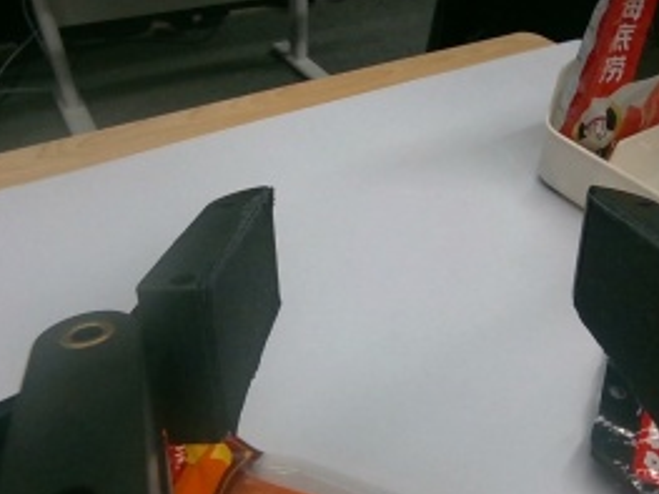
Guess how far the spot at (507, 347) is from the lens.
11.9 in
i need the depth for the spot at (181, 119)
19.5 in
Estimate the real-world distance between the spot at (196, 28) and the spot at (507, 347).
86.4 in
